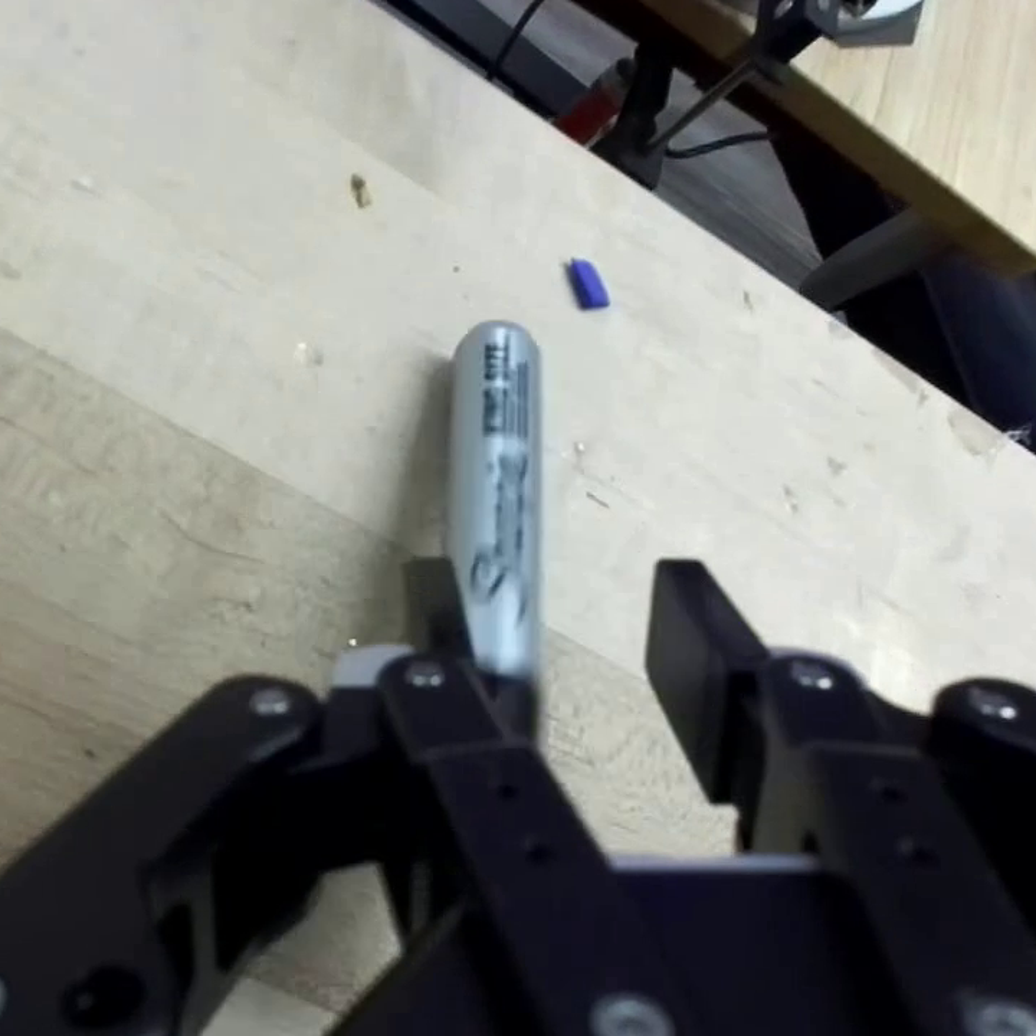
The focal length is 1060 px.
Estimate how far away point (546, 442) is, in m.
0.26
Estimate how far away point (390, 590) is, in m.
0.23
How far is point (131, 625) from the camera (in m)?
0.21
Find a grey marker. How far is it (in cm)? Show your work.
Position in the image: (495, 458)
Endpoints: (449, 501), (540, 501)
Size in the image = 540 − 449 = 91 px
Real size ≈ 1.9 cm
Depth = focal length × real size ÷ size in the image = 1060 × 1.9 ÷ 91 = 22.1 cm
